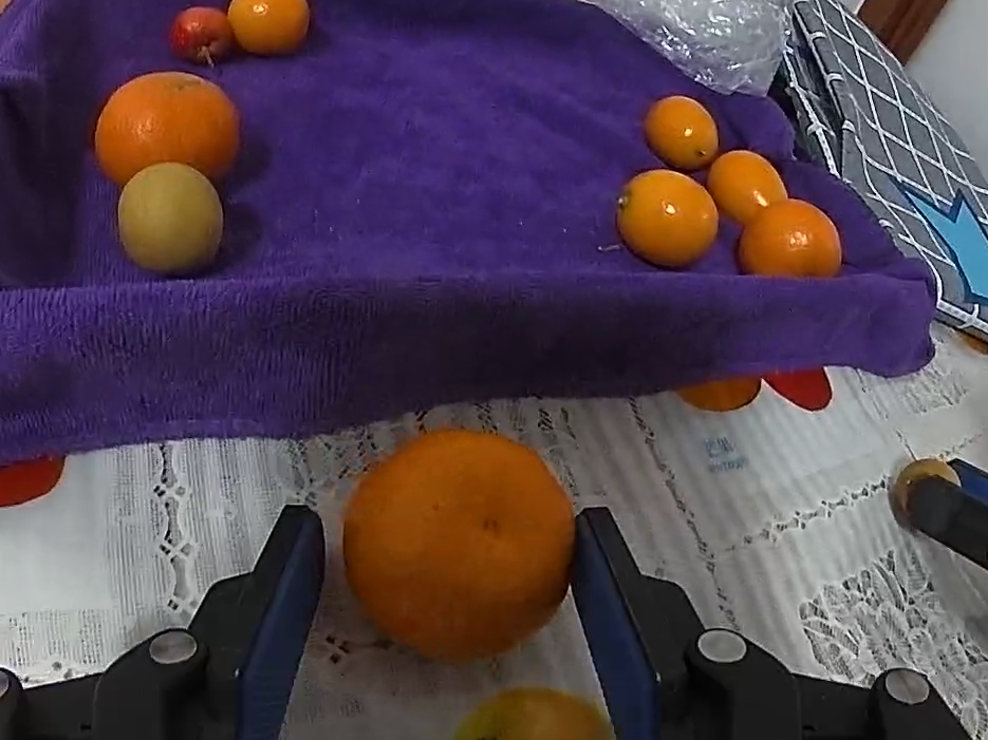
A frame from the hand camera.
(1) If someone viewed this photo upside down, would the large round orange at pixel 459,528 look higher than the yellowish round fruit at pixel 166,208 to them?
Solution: yes
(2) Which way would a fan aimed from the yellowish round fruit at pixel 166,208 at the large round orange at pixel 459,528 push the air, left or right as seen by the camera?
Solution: right
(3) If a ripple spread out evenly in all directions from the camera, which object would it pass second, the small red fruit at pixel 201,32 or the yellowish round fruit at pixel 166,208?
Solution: the small red fruit
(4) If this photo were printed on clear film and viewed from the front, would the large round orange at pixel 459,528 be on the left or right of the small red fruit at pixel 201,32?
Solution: right
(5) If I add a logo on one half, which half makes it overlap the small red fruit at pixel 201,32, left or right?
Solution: left
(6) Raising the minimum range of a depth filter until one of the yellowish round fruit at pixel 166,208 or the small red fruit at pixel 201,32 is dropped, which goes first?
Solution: the yellowish round fruit
